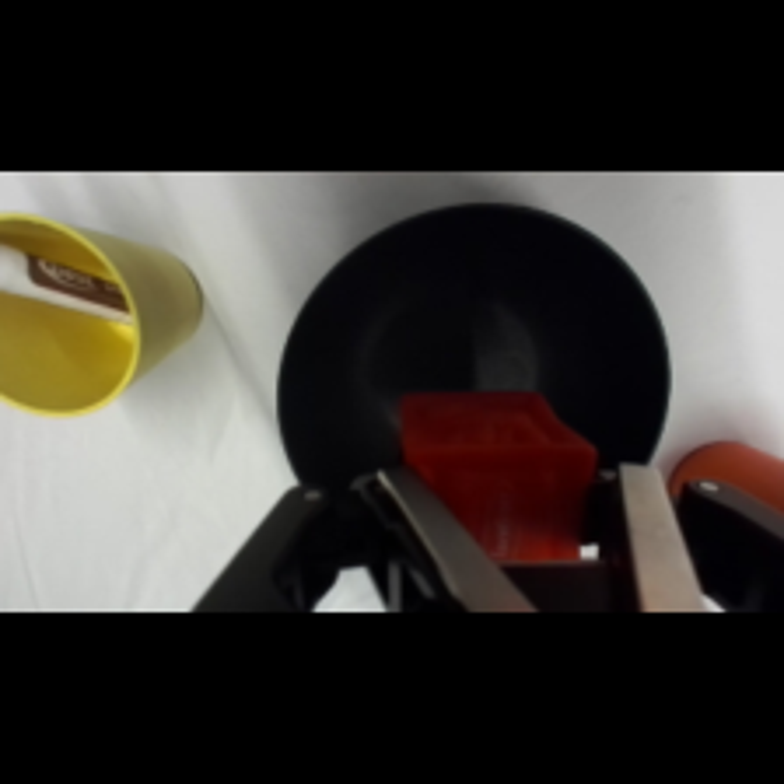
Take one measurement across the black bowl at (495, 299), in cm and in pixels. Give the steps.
Actual size: about 16.4 cm
Edge pixels: (286, 356), (660, 328)
Size in pixels = sqrt((660 - 286)^2 + (356 - 328)^2) = 375 px
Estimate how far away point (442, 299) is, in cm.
23.7
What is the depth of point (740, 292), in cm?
23.5
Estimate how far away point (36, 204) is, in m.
0.229
